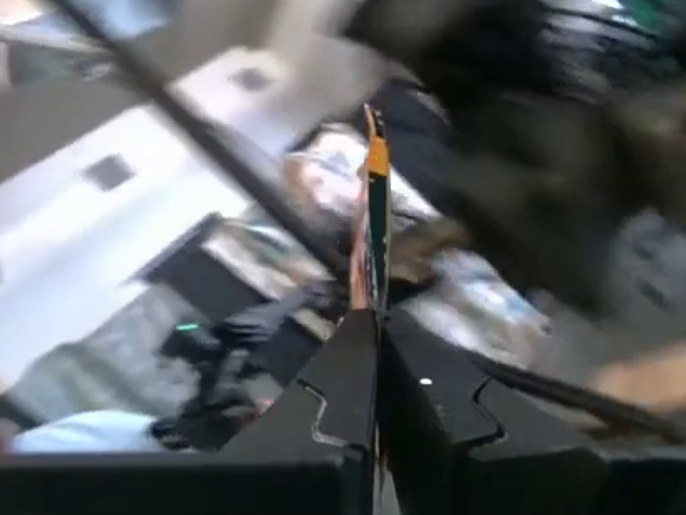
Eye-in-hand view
> Quick one: depth of the spot at pixel (25,284) (mm)? Return JSON.
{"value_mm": 3119}
> Note to self: check how much farther the spot at pixel (473,250) is from the camera than the spot at pixel (386,324). In mm, please. Return JSON.
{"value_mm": 130}
> Okay, the spot at pixel (228,67) versus the spot at pixel (584,217): which one's closer to the camera? Return JSON.
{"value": "spot at pixel (584,217)"}
> What's the depth to the spot at pixel (331,138) (mm)? Return JSON.
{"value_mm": 3190}
> In this picture, how far from the camera is the spot at pixel (326,401) (mm)? Return JSON.
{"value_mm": 69}
